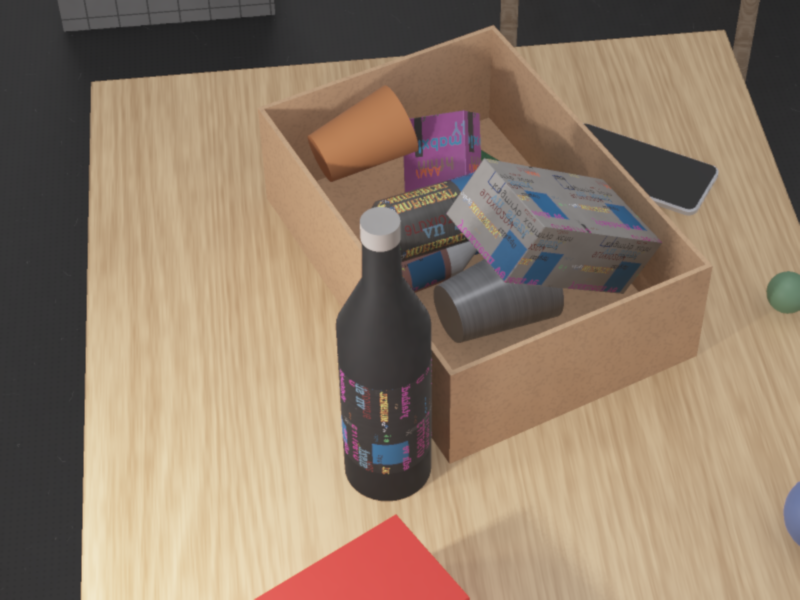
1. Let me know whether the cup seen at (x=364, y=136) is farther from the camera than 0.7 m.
yep
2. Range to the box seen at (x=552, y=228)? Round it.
about 1.4 m
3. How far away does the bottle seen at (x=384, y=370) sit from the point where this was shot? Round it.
about 1.3 m
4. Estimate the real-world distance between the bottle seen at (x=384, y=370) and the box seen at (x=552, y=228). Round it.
about 0.2 m
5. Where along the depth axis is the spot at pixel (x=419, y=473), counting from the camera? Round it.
about 1.4 m
